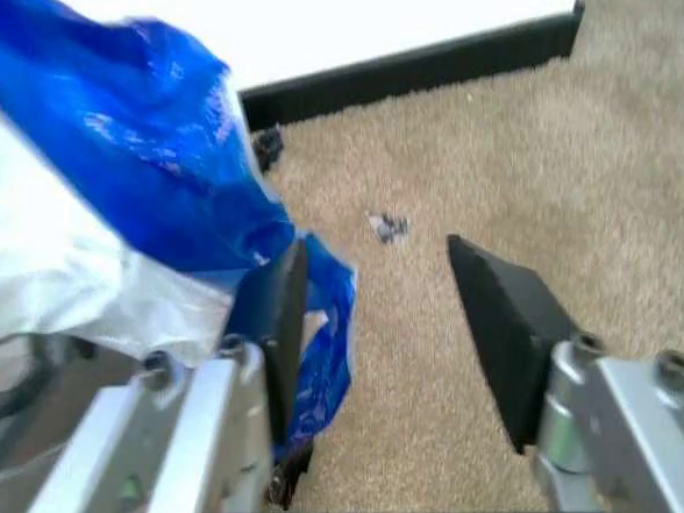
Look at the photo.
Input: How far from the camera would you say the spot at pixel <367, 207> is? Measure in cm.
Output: Approx. 44.3 centimeters
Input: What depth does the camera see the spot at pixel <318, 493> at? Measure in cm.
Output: Approx. 33.0 centimeters
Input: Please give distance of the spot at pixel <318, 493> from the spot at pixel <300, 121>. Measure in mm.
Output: Approx. 343 millimeters
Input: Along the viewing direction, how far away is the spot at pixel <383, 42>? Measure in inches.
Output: Approx. 17.9 inches
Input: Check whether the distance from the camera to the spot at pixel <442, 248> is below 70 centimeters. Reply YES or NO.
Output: YES
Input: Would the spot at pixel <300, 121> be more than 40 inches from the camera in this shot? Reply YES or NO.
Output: NO
